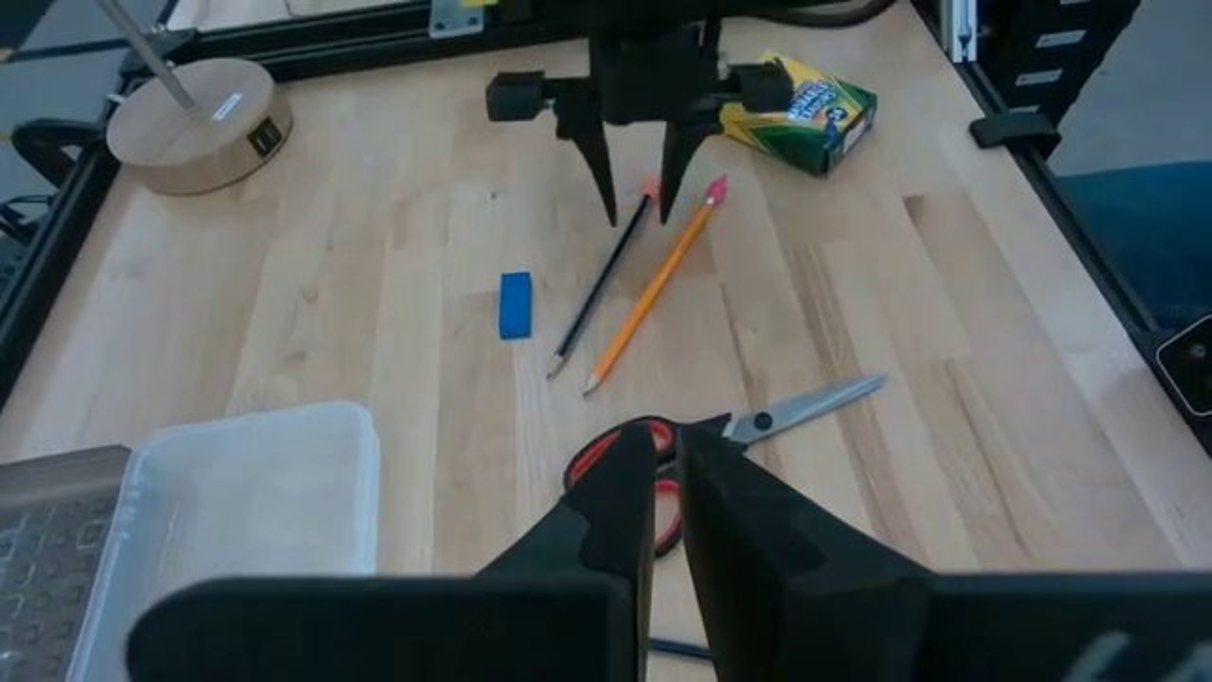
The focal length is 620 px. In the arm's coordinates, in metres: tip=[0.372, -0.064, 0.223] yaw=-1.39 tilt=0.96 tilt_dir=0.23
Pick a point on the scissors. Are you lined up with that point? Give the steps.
Scissors: pixel (739, 427)
Going straight down, the gripper lands at: (669, 652)
Gap right in the picture ≈ 0.046 m
Gap up in the picture ≈ 0.115 m
Picture right, in the arm's axes = (cos(yaw), sin(yaw)) = (cos(-1.39), sin(-1.39)) = (0.180, -0.984)
Picture up, in the arm's axes = (-sin(yaw), cos(yaw)) = (0.984, 0.180)
Move = gap right × picture right + gap up × picture up = 0.046 × (0.180, -0.984) + 0.115 × (0.984, 0.180) = (0.121, -0.025) m
Target = tip + move = (0.372, -0.064) + (0.121, -0.025) = (0.493, -0.089) m
Distance to move = √(0.121² + (-0.025)²) = 0.124 m
Lined up (within 0.02 m)? 0.124 ≥ 0.02, so no
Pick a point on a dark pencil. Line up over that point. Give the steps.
Dark pencil: pixel (557, 362)
Going straight down, the gripper lands at: (669, 652)
Gap right in the picture ≈ -0.060 m
Gap up in the picture ≈ 0.166 m
Picture right, in the arm's axes = (cos(yaw), sin(yaw)) = (cos(-1.39), sin(-1.39)) = (0.180, -0.984)
Picture up, in the arm's axes = (-sin(yaw), cos(yaw)) = (0.984, 0.180)
Move = gap right × picture right + gap up × picture up = -0.060 × (0.180, -0.984) + 0.166 × (0.984, 0.180) = (0.153, 0.089) m
Target = tip + move = (0.372, -0.064) + (0.153, 0.089) = (0.525, 0.025) m
Distance to move = √(0.153² + 0.089²) = 0.177 m
Lined up before the move (within 0.02 m)? 0.177 ≥ 0.02, so no
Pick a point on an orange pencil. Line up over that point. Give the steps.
Orange pencil: pixel (716, 190)
Going straight down, the gripper lands at: (669, 652)
Gap right in the picture ≈ 0.052 m
Gap up in the picture ≈ 0.305 m
Picture right, in the arm's axes = (cos(yaw), sin(yaw)) = (cos(-1.39), sin(-1.39)) = (0.180, -0.984)
Picture up, in the arm's axes = (-sin(yaw), cos(yaw)) = (0.984, 0.180)
Move = gap right × picture right + gap up × picture up = 0.052 × (0.180, -0.984) + 0.305 × (0.984, 0.180) = (0.309, 0.004) m
Target = tip + move = (0.372, -0.064) + (0.309, 0.004) = (0.681, -0.060) m
Distance to move = √(0.309² + 0.004²) = 0.309 m
Lined up before the move (within 0.02 m)? 0.309 ≥ 0.02, so no
